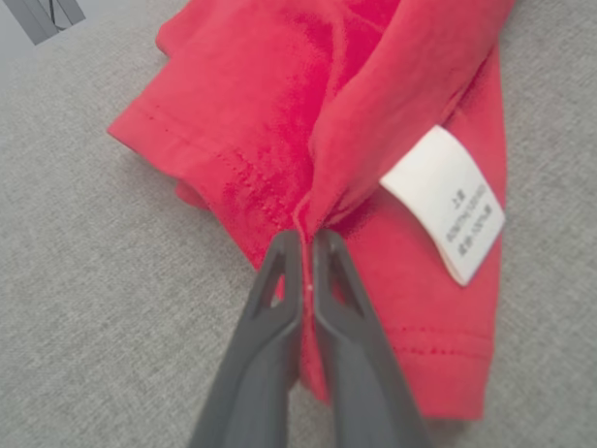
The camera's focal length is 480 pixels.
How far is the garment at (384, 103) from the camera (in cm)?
16.4
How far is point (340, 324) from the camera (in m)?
0.075
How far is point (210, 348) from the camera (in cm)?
12.7
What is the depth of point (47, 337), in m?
0.139
